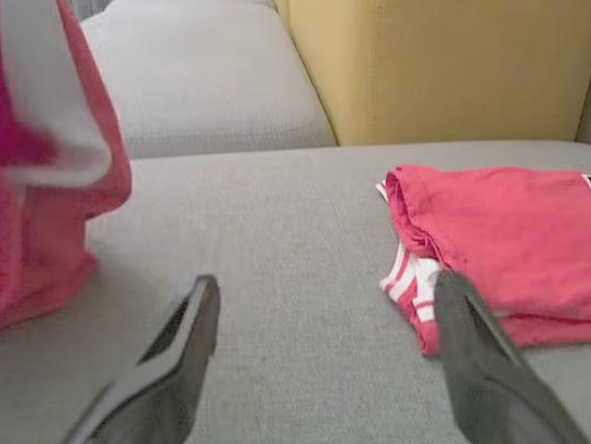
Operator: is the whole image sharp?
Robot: no, it's a bit soft overall, and the fabric on the left and the gripper fingers look blurry.
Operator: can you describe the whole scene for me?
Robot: a gripper's two dark fingers reach in from the bottom over a grey fabric surface that looks like a sofa seat. a folded pinkish-red cloth with white striped trim lies on the right, and more red and white fabric hangs at the left edge. behind them are a light grey cushion and a mustard yellow one.
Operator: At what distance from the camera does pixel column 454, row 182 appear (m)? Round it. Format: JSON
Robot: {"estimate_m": 0.37}
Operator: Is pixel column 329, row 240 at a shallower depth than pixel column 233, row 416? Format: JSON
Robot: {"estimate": false}
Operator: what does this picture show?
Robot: a gripper's view of red and white fabric items on what looks like a grey sofa, with a yellow cushion behind.
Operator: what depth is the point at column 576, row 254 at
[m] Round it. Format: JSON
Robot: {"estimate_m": 0.32}
